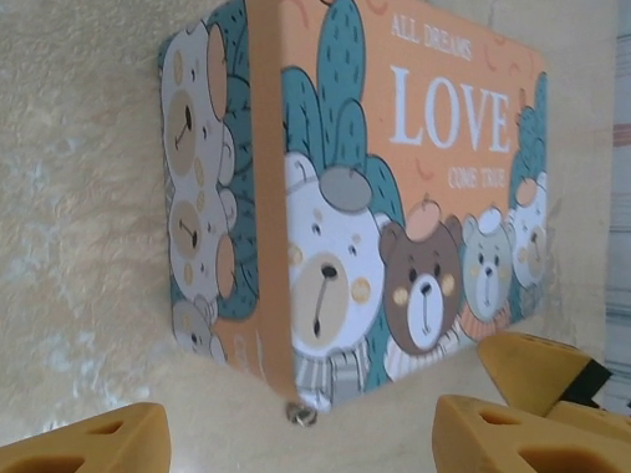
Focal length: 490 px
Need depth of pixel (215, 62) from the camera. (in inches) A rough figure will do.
6 in

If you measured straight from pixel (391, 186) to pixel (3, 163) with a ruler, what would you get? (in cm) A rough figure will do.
12 cm

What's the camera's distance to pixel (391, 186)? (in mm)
159 mm

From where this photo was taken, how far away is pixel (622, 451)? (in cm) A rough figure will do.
7 cm

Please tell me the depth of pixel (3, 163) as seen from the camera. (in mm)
143 mm

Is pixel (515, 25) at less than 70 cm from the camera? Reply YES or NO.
YES

